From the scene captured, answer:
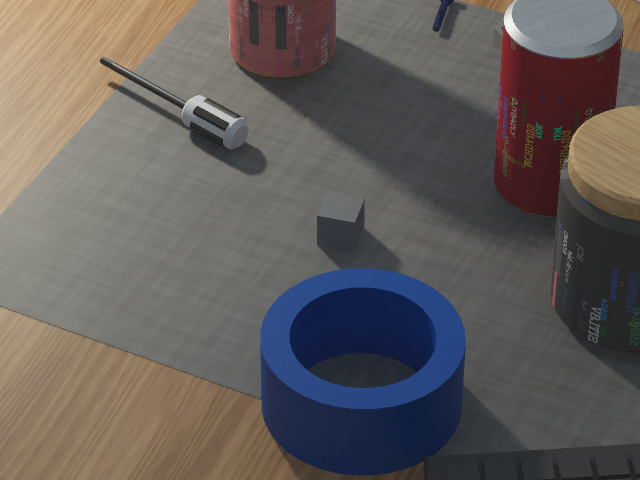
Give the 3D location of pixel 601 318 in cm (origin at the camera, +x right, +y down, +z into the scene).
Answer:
(15.0, 4.2, 133.4)

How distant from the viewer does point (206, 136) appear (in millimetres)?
1478

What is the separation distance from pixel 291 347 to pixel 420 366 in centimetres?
7.4

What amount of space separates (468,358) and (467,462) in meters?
0.10

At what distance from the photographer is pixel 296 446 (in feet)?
4.21

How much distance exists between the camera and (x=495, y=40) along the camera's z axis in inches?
61.44

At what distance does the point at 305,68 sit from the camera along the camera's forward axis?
1527mm

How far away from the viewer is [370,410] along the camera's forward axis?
125.0cm

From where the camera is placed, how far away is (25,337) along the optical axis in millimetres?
1359

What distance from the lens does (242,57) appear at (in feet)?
5.02

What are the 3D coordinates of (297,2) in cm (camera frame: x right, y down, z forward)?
(-1.3, -14.2, 149.3)

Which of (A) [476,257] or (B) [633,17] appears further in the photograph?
(B) [633,17]

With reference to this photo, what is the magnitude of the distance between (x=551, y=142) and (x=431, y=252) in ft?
0.30

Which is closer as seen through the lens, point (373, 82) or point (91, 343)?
point (91, 343)

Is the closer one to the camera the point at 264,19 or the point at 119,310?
the point at 119,310

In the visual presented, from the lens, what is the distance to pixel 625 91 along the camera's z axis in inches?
60.04

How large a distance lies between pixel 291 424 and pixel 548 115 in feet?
0.79
